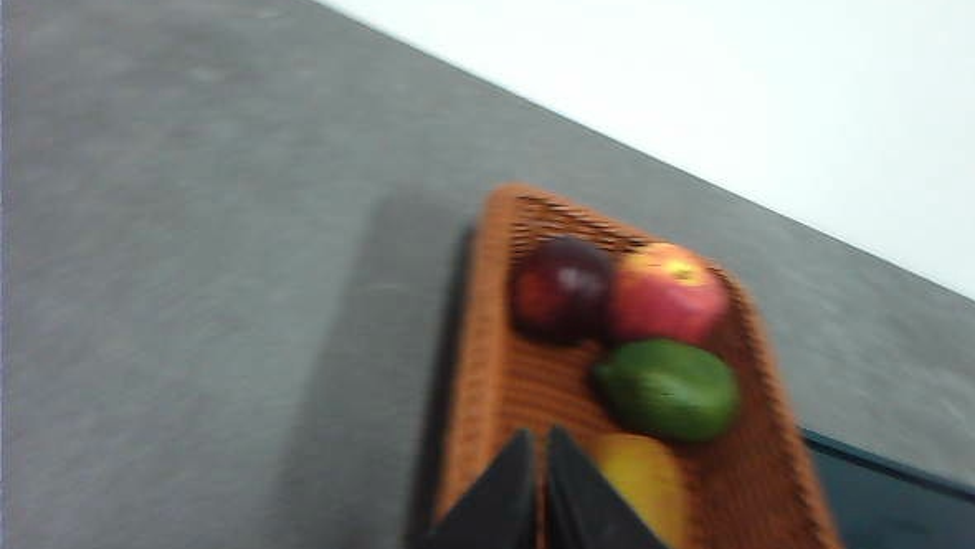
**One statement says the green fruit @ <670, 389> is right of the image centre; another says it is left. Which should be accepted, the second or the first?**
the first

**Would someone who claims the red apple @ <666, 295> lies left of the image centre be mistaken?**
yes

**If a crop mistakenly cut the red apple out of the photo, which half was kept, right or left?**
left

